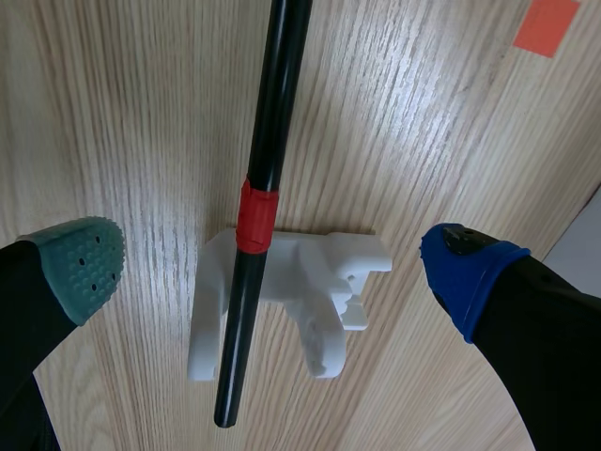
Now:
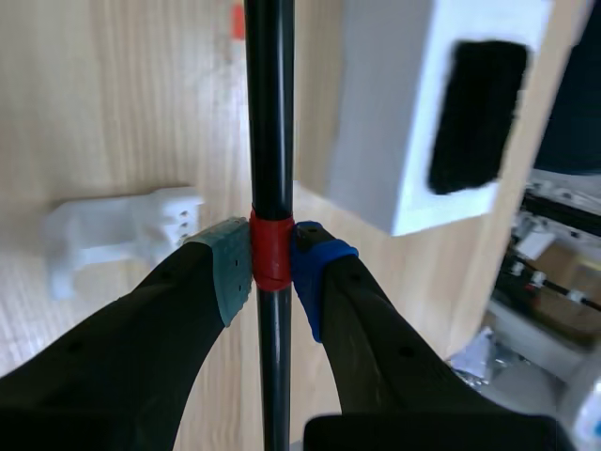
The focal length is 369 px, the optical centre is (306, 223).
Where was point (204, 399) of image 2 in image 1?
[300, 438]
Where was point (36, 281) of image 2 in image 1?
[171, 301]
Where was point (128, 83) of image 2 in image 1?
[345, 92]
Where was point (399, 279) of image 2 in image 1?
hidden
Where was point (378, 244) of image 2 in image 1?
hidden
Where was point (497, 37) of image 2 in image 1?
out of view
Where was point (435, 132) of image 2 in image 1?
out of view
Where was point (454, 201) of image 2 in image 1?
out of view
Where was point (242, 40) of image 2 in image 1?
[522, 52]
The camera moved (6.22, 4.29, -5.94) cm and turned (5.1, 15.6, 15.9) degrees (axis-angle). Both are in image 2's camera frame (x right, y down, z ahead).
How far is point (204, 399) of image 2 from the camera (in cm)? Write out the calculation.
In image 1: (300, 438)
Lens distortion: small
Corrected for the turn = (300, 438) rotated by (-5.1, -15.6, -15.9) degrees = (265, 496)
Shift in y = 496 - 399 = 97 px
Pixels from centre = 496 - 223 = 273 px
Depth = (focal length * move down - pixels from centre * move ahead) / shift = (369 * 4.29 - 273 * (-5.94)) / 97 = (1583.01 - (-1621.62)) / 97 = 3204.63 / 97 = 33.0 cm
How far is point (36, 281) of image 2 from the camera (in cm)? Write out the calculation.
In image 1: (171, 301)
Lens distortion: small
Corrected for the turn = (171, 301) rotated by (-5.1, -15.6, -15.9) degrees = (74, 406)
Shift in y = 406 - 281 = 125 px
Pixels from centre = 406 - 223 = 183 px
Depth = (focal length * move down - pixels from centre * move ahead) / shift = (369 * 4.29 - 183 * (-5.94)) / 125 = (1583.01 - (-1087.02)) / 125 = 2670.03 / 125 = 21.4 cm
